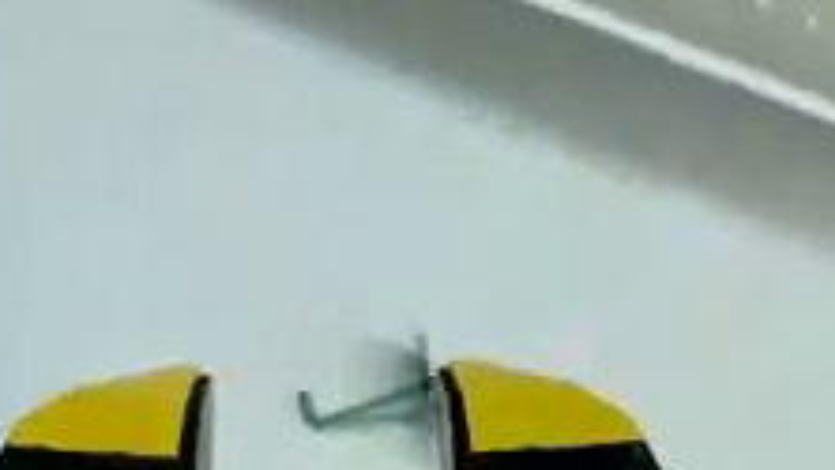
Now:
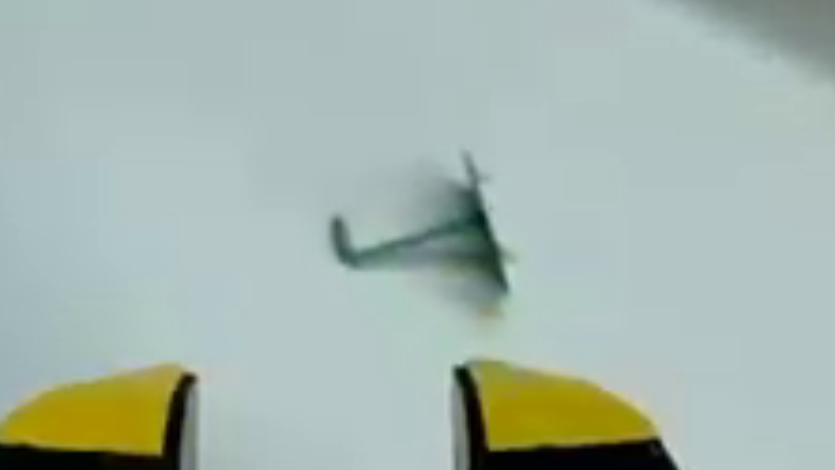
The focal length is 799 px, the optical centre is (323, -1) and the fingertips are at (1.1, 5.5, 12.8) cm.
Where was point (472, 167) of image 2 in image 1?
[419, 337]
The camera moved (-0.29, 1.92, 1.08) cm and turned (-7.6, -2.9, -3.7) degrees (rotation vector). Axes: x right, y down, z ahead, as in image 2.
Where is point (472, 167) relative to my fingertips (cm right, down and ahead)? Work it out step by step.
In image 1: (419, 337)
Lens distortion: too large to triangulate
Depth by eye ≈ 21.6 cm
Right of the camera ≈ 4.1 cm
Down from the camera ≈ 4.7 cm
Offset = (right, down, depth) - fingertips = (4.1, 4.7, 21.6) - (1.1, 5.5, 12.8) = (3.0, -0.8, 8.8) cm
Is that point where the fingertips would close? no
